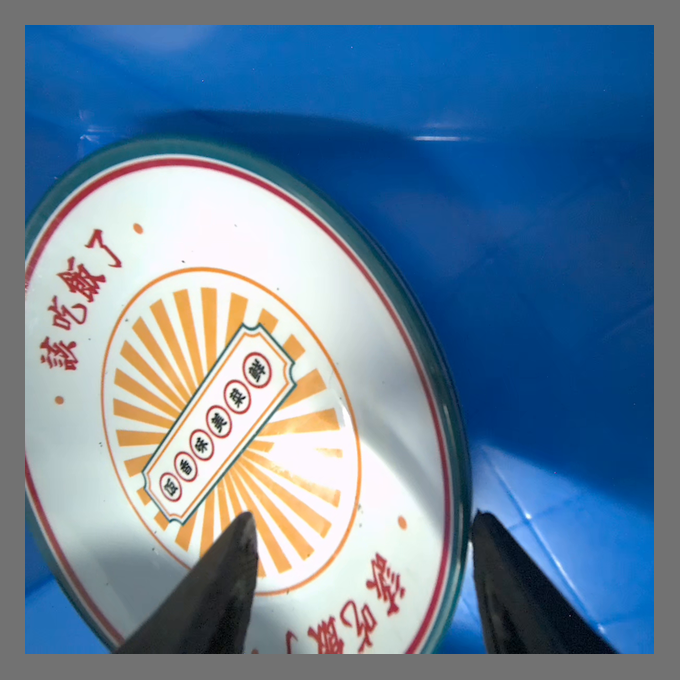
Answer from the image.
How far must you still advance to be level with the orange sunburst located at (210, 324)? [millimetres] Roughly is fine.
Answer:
55 mm
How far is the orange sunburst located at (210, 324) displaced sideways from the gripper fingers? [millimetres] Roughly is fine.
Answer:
left by 55 mm
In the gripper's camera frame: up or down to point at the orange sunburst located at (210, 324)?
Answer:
up
